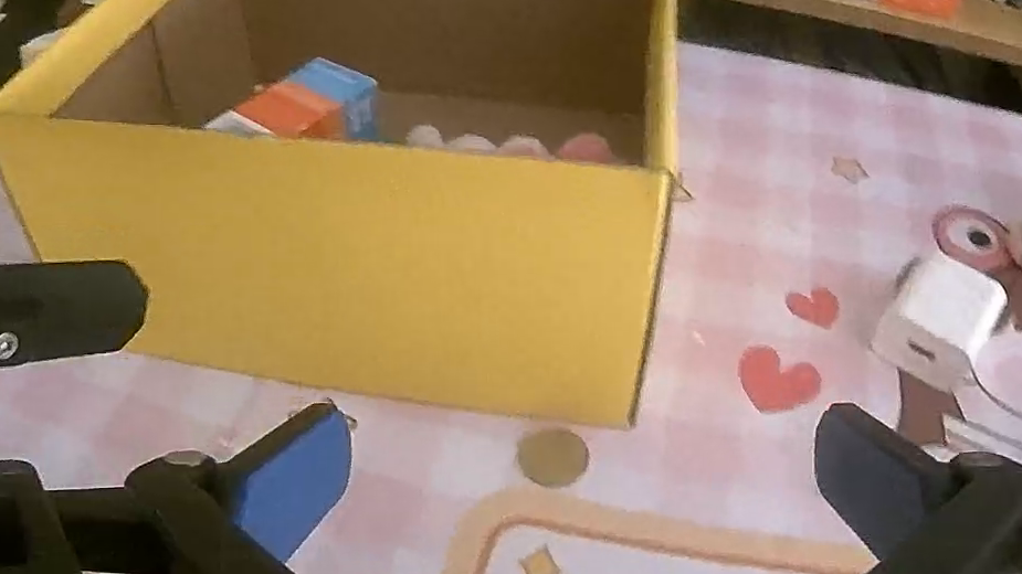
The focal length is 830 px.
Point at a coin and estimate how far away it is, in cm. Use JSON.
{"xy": [551, 456], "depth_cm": 28.7}
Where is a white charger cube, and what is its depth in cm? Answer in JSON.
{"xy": [937, 328], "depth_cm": 30.8}
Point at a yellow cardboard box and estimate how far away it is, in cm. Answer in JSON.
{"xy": [341, 244], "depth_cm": 25.1}
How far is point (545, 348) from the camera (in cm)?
27.1
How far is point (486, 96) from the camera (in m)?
0.456
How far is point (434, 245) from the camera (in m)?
0.246
